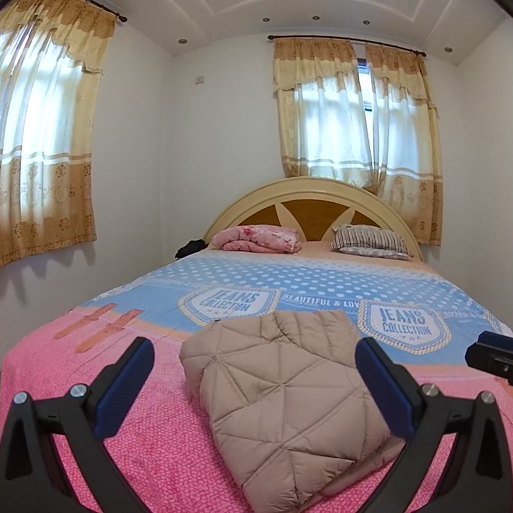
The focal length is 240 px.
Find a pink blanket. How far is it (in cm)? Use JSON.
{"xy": [253, 237], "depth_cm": 154.1}
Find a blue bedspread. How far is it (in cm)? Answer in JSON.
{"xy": [424, 321], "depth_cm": 64.0}
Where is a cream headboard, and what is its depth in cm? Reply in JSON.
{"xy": [310, 205], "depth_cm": 190.1}
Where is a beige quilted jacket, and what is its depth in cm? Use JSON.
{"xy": [297, 424], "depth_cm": 21.4}
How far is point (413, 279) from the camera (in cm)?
105.5
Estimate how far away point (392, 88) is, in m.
1.43
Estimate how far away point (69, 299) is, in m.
1.30
